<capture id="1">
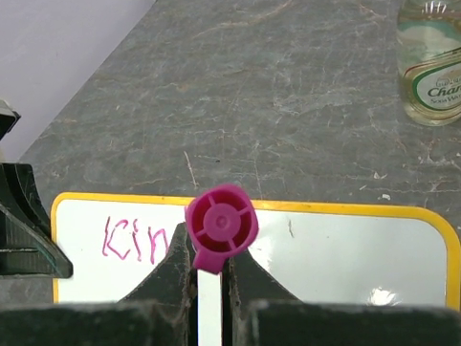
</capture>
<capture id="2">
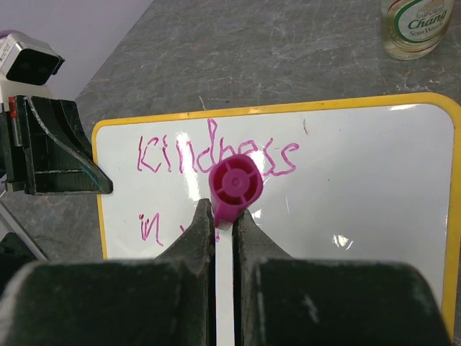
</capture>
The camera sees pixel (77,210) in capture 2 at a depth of 45.4 centimeters.
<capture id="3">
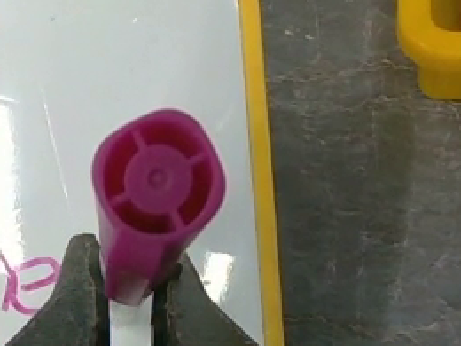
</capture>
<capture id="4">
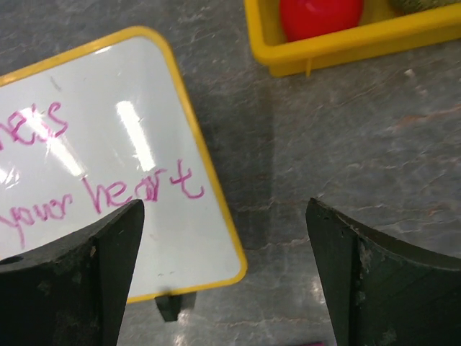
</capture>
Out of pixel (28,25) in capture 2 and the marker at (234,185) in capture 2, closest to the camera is the marker at (234,185) in capture 2.
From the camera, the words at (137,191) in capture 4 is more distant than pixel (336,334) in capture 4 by 10.7 centimeters.
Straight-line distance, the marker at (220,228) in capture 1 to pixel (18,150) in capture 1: 76.2 centimeters.
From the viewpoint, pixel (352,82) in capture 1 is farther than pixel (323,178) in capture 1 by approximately 6.3 centimeters.
